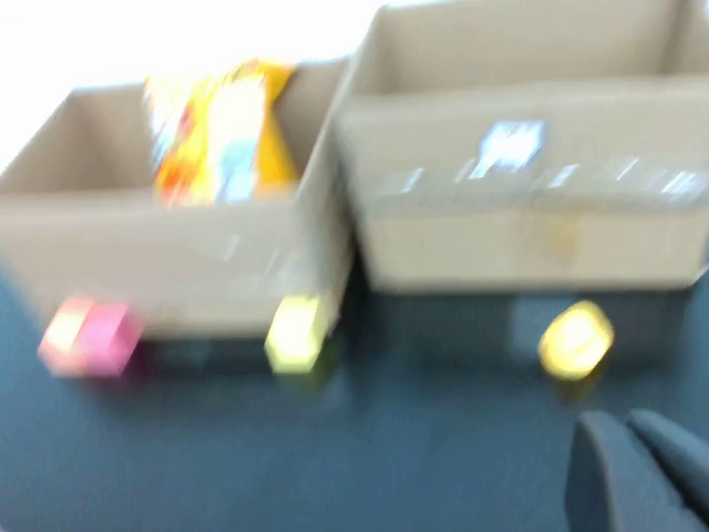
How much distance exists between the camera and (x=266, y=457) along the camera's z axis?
0.53 m

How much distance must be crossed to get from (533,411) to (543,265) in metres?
0.13

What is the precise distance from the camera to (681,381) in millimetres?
508

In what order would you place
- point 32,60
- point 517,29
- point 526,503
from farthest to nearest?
1. point 32,60
2. point 517,29
3. point 526,503

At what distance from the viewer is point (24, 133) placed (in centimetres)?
82.1

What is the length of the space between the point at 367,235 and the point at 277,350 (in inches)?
5.12

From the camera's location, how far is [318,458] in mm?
519

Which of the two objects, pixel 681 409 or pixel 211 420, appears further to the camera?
pixel 211 420

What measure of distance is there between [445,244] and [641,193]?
158mm

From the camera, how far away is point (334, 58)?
0.67 meters

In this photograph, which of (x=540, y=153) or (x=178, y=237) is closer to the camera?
(x=540, y=153)

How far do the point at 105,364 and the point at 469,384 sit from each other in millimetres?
335

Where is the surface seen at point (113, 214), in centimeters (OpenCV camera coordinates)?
(-19.4, -5.4, 54.9)

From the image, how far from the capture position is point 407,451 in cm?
50.9

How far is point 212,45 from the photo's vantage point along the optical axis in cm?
71.0

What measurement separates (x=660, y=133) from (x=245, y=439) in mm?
382

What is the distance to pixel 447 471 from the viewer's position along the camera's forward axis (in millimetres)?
492

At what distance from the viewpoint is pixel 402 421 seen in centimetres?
52.9

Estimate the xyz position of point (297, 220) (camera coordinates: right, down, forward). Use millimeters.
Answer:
(-44, -49, 539)

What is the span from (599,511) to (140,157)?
757 mm

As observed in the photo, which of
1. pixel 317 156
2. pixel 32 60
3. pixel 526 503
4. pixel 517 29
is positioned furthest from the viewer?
pixel 32 60

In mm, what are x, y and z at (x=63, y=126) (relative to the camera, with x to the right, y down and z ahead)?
(-312, -167, 732)

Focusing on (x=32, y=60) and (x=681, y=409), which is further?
(x=32, y=60)
